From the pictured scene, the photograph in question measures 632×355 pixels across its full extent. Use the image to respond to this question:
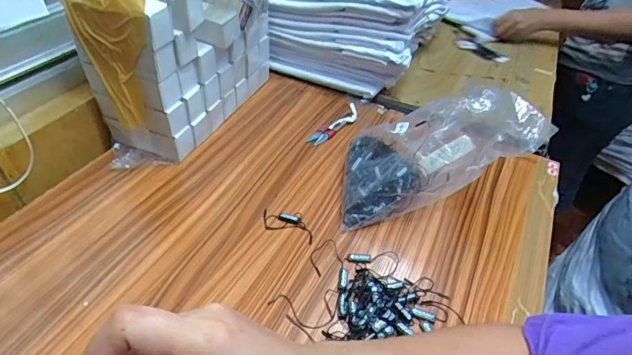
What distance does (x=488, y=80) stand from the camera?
81.4 cm

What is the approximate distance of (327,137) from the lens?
0.651 m

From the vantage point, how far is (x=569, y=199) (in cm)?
133.1

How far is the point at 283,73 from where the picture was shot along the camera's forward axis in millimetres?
778

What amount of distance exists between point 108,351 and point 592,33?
1.183m

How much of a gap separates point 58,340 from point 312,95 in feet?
1.748

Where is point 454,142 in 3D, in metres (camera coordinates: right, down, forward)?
(0.190, -0.048, 0.558)

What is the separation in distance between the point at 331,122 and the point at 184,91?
241mm

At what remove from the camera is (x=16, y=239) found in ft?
1.580

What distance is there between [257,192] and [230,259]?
114 mm

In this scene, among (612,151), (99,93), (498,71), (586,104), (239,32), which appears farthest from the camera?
(612,151)

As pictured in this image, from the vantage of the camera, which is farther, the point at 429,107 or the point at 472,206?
the point at 472,206

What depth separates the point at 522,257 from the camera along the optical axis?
0.500 meters

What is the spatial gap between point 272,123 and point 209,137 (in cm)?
10.8

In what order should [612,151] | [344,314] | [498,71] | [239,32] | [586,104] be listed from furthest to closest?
[612,151], [586,104], [498,71], [239,32], [344,314]

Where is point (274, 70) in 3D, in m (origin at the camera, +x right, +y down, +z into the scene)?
(-0.080, -0.206, 0.779)

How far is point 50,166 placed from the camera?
22.00 inches

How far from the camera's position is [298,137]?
645mm

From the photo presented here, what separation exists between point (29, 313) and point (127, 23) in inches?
12.90

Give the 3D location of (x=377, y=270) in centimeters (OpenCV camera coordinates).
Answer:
(7.2, 10.8, 47.3)

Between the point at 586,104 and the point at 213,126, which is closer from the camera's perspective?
the point at 213,126

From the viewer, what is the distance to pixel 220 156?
24.04 inches

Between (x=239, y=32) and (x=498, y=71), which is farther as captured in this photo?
(x=498, y=71)
